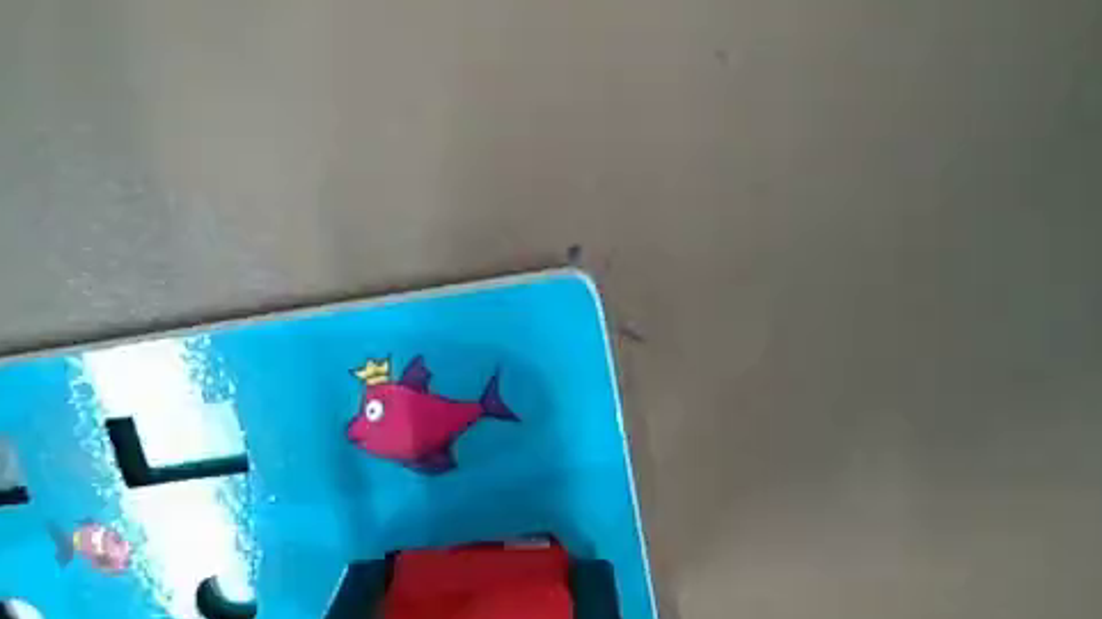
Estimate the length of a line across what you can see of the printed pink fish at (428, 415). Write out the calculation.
Physical size ≈ 1.8 cm
Edge pixels: (404, 375), (454, 459)
Apparent size = √((454 − 404)² + (459 − 375)²) = 98 px
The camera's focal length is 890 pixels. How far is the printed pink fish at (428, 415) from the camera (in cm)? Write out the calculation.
Distance = focal length × physical size ÷ apparent size = 890 × 1.8 ÷ 98 = 16.3 cm
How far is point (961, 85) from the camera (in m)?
0.14
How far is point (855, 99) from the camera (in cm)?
14.1
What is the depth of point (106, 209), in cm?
15.6
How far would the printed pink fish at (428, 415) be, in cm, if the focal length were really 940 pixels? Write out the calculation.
Distance = focal length × physical size ÷ apparent size = 940 × 1.8 ÷ 98 = 17.3 cm
